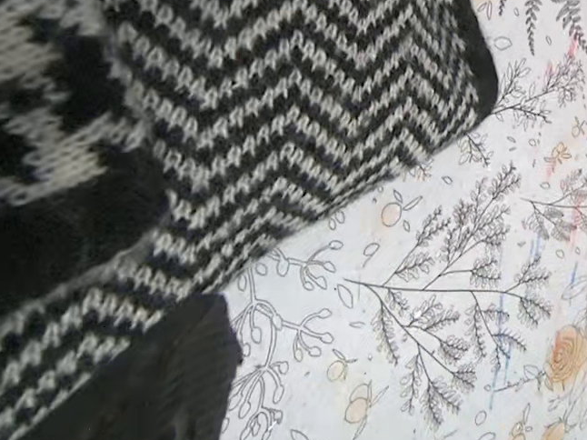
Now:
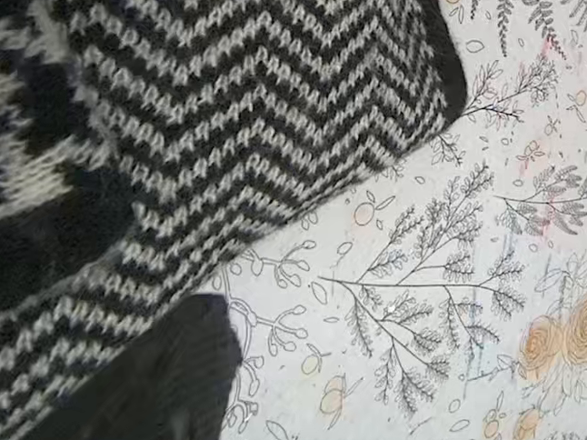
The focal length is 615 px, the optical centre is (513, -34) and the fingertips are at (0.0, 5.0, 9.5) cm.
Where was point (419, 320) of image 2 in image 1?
[445, 327]
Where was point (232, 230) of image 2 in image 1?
[263, 224]
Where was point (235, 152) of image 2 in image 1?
[269, 140]
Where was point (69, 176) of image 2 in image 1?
[104, 156]
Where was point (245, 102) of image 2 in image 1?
[280, 88]
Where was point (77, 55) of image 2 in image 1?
[112, 30]
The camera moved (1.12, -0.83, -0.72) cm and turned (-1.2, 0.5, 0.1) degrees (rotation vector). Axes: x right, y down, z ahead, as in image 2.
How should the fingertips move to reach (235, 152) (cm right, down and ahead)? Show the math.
In image 1: (269, 140)
Lens distortion: small
Corrected for the turn = (269, 140) rotated by (1.2, -0.5, -0.1) degrees = (264, 127)
Disparity in x = 264 - 235 = 29 px
Pixels from centre = 264 - 513 = -249 px
Depth = (focal length * move right - pixels from centre * move ahead) / disparity = (615 * 1.12 - (-249) * (-0.72)) / 29 = (688.8 - 179.28) / 29 = 509.52 / 29 = 17.6 cm
Right of the camera ~ -8.0 cm
Down from the camera ~ 5.0 cm
Offset = (right, down, depth) - fingertips = (-8.0, 5.0, 17.6) - (0.0, 5.0, 9.5) = (-8.0, 0.0, 8.1) cm
Is that point where the fingertips would close? no
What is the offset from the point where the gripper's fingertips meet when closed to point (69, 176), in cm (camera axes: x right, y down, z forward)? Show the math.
In image 1: (104, 156)
Lens distortion: small
Corrected for the turn = (104, 156) rotated by (1.2, -0.5, -0.1) degrees = (99, 144)
Disparity in y = 144 - 176 = -32 px
Pixels from centre = 144 - (-34) = 178 px
Depth = (focal length * move down - pixels from centre * move ahead) / disparity = (615 * (-0.83) - 178 * (-0.72)) / (-32) = (-510.45 - (-128.16)) / (-32) = -382.29 / (-32) = 11.9 cm
Right of the camera ~ -8.6 cm
Down from the camera ~ 3.8 cm
Offset = (right, down, depth) - fingertips = (-8.6, 3.8, 11.9) - (0.0, 5.0, 9.5) = (-8.6, -1.2, 2.4) cm
Is that point where the fingertips would close? no
